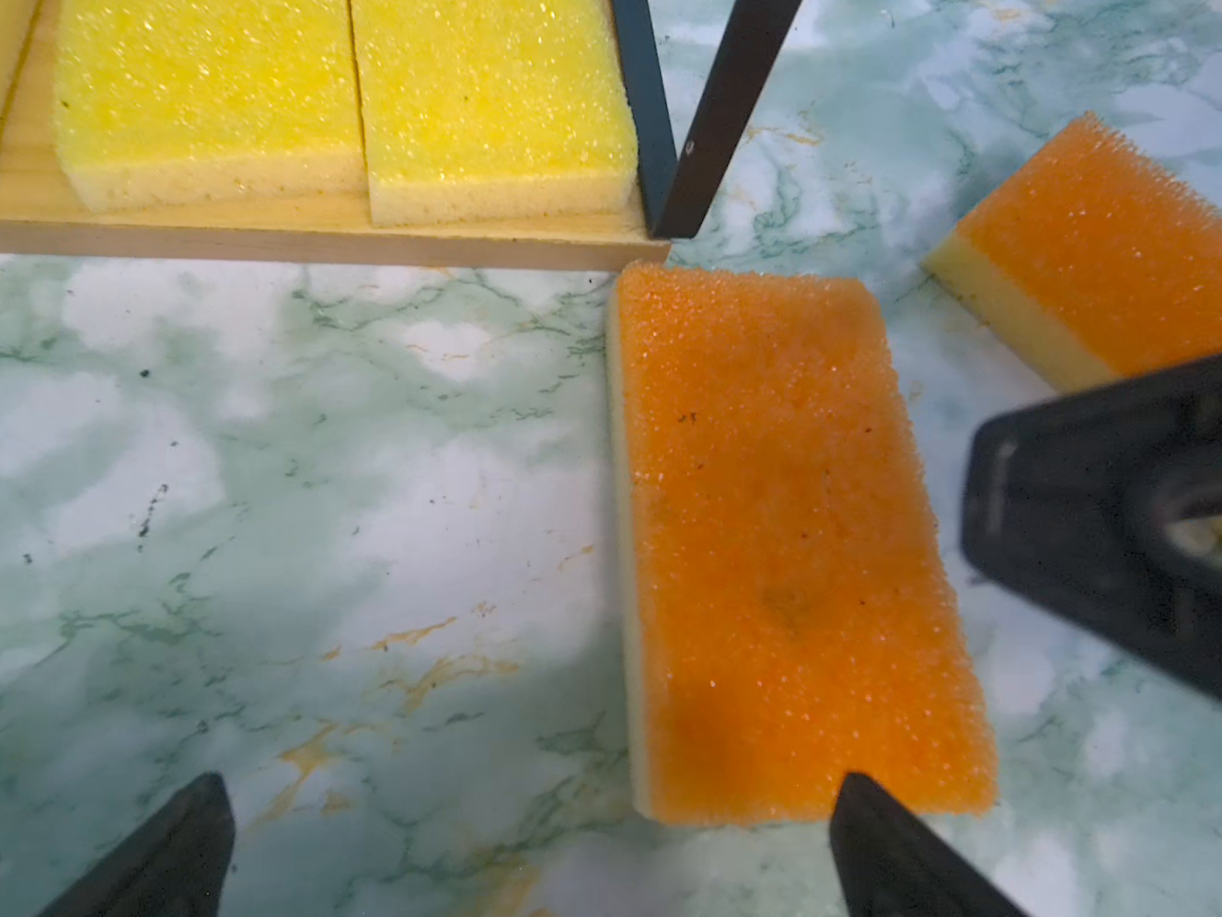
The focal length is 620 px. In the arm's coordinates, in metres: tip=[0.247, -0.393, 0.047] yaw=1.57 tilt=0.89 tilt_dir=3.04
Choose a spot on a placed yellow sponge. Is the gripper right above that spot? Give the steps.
Placed yellow sponge: at (204, 66)
Where the gripper would land: (502, 793)
Error right in the picture ~ -0.077 m
Error up in the picture ~ 0.150 m
Picture right, in the arm's axes = (cos(yaw), sin(yaw)) = (cos(1.57), sin(1.57)) = (0.001, 1.000)
Picture up, in the arm's axes = (-sin(yaw), cos(yaw)) = (-1.000, 0.001)
Move = error right * picture right + error up * picture up = -0.077 * (0.001, 1.000) + 0.150 * (-1.000, 0.001) = (-0.150, -0.077) m
New position = tip + move = (0.247, -0.393) + (-0.150, -0.077) = (0.097, -0.470) m
Distance to move = sqrt((-0.150)**2 + (-0.077)**2) = 0.169 m
Lined up (within 0.02 m)? 0.169 >= 0.02, so no
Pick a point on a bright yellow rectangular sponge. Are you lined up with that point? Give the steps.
Bright yellow rectangular sponge: at (492, 89)
Where the gripper would land: (502, 793)
Error right in the picture ~ -0.007 m
Error up in the picture ~ 0.151 m
Picture right, in the arm's axes = (cos(yaw), sin(yaw)) = (cos(1.57), sin(1.57)) = (0.001, 1.000)
Picture up, in the arm's axes = (-sin(yaw), cos(yaw)) = (-1.000, 0.001)
Move = error right * picture right + error up * picture up = -0.007 * (0.001, 1.000) + 0.151 * (-1.000, 0.001) = (-0.151, -0.007) m
New position = tip + move = (0.247, -0.393) + (-0.151, -0.007) = (0.096, -0.400) m
Distance to move = sqrt((-0.151)**2 + (-0.007)**2) = 0.151 m
Lined up (within 0.02 m)? 0.151 >= 0.02, so no
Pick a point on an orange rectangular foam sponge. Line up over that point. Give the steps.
Orange rectangular foam sponge: at (799, 677)
Where the gripper would land: (502, 793)
Error right in the picture ~ 0.057 m
Error up in the picture ~ 0.020 m
Picture right, in the arm's axes = (cos(yaw), sin(yaw)) = (cos(1.57), sin(1.57)) = (0.001, 1.000)
Picture up, in the arm's axes = (-sin(yaw), cos(yaw)) = (-1.000, 0.001)
Move = error right * picture right + error up * picture up = 0.057 * (0.001, 1.000) + 0.020 * (-1.000, 0.001) = (-0.020, 0.057) m
New position = tip + move = (0.247, -0.393) + (-0.020, 0.057) = (0.227, -0.336) m
Distance to move = sqrt((-0.020)**2 + 0.057**2) = 0.060 m
Lined up to begin with (within 0.02 m)? 0.060 >= 0.02, so no
